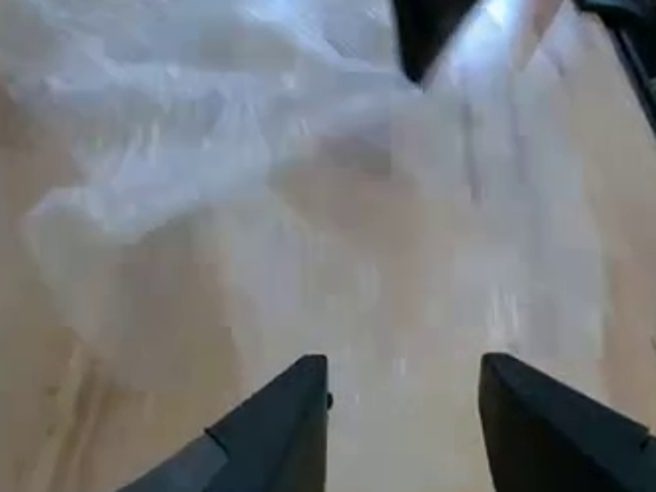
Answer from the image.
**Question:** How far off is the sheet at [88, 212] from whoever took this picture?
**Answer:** It's 29 cm away.

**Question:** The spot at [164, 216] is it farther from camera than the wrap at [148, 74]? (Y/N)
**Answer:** N

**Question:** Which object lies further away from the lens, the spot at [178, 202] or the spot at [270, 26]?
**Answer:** The spot at [270, 26], by depth.

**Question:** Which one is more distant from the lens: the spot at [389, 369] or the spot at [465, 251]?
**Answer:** The more distant is the spot at [465, 251].

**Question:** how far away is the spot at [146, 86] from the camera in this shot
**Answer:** It's roughly 35 cm from the lens.

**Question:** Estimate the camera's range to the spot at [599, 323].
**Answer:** 31 cm or so.

